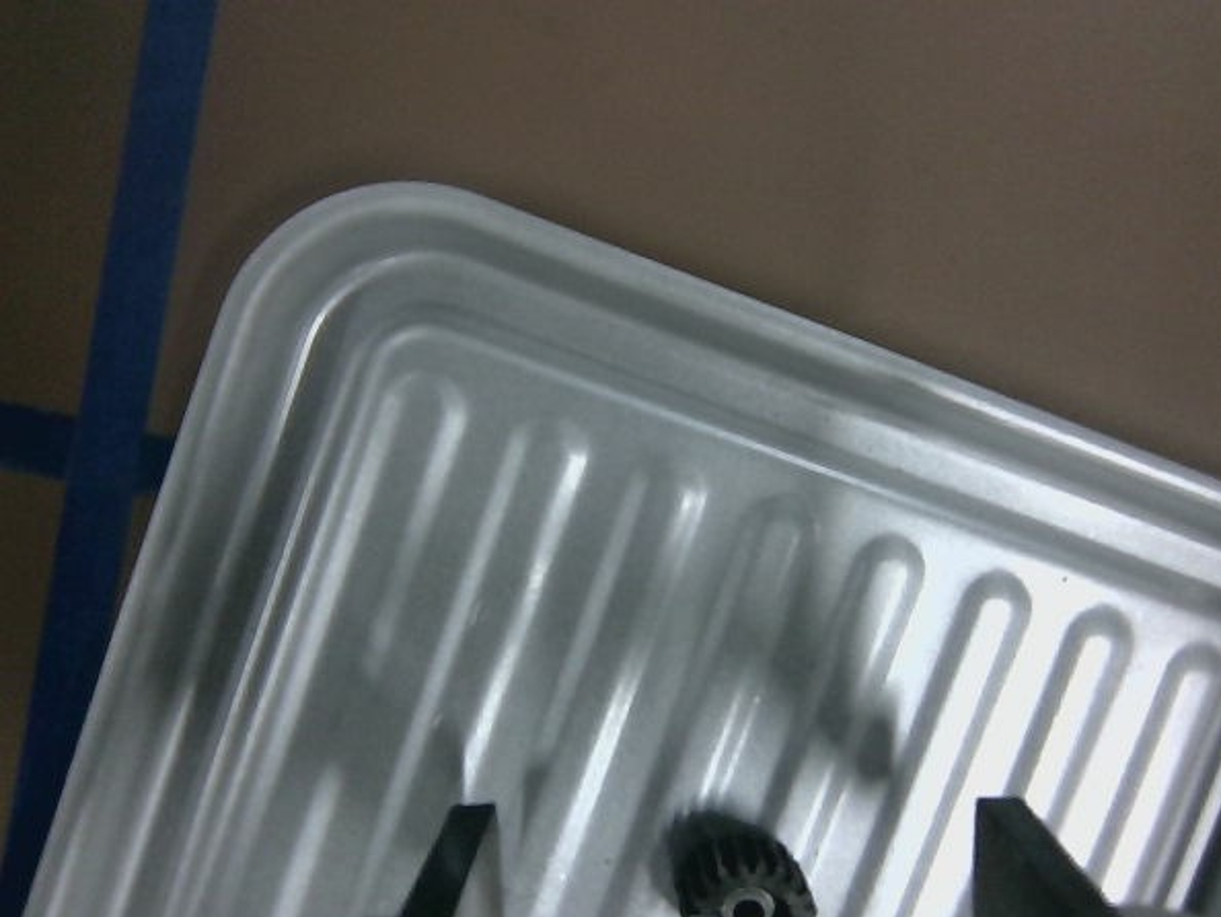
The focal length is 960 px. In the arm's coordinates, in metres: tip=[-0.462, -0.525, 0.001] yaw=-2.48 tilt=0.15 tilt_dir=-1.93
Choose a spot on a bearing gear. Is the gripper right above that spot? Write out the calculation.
Bearing gear: pixel (743, 889)
Going straight down, the gripper lands at: (732, 837)
Error right in the image ≈ 0.001 m
Error up in the image ≈ -0.006 m
Image right, in the arm's axes = (cos(yaw), sin(yaw)) = (cos(-2.48), sin(-2.48)) = (-0.789, -0.614)
Image up, in the arm's axes = (-sin(yaw), cos(yaw)) = (0.614, -0.789)
Move = error right × image right + error up × image up = 0.001 × (-0.789, -0.614) + (-0.006) × (0.614, -0.789) = (-0.004, 0.004) m
Target = tip + move = (-0.462, -0.525) + (-0.004, 0.004) = (-0.466, -0.521) m
Distance to move = √((-0.004)² + 0.004²) = 0.006 m
Lined up (within 0.02 m)? 0.006 < 0.02, so yes
